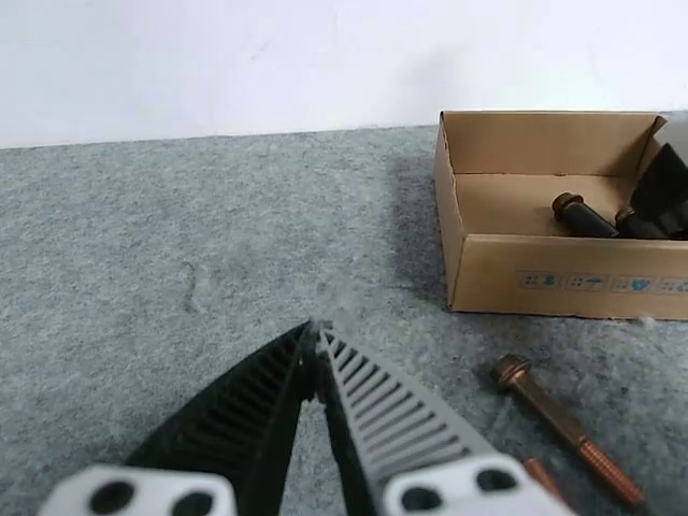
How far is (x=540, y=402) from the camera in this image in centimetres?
21.4

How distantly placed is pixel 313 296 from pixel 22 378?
155mm

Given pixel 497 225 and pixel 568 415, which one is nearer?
pixel 568 415

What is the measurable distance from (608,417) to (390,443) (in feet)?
0.570

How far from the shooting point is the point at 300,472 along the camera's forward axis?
0.667 feet

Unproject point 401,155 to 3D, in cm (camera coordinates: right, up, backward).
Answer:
(4.8, 8.5, -40.5)

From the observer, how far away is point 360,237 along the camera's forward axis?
1.060ft

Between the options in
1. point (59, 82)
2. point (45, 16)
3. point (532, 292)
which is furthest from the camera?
point (59, 82)

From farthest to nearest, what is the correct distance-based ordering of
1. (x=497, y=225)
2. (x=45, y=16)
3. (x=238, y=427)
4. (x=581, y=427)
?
1. (x=45, y=16)
2. (x=497, y=225)
3. (x=581, y=427)
4. (x=238, y=427)

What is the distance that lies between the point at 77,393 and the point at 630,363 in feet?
0.889

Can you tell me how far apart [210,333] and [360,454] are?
0.196 meters

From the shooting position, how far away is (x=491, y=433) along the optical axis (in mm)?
213

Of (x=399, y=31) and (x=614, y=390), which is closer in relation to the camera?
(x=614, y=390)

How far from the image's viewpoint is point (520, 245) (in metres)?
0.230

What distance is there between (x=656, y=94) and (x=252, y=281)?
15.78 inches

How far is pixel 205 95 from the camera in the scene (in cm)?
42.9

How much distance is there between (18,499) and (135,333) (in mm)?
92

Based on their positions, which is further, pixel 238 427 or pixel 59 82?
pixel 59 82

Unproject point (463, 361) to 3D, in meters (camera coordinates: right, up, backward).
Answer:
(0.060, -0.052, -0.242)

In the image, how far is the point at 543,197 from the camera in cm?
34.6

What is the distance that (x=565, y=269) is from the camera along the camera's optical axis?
237mm

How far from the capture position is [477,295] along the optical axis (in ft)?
0.832

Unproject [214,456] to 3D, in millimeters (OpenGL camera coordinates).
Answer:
(-22, -33, -82)
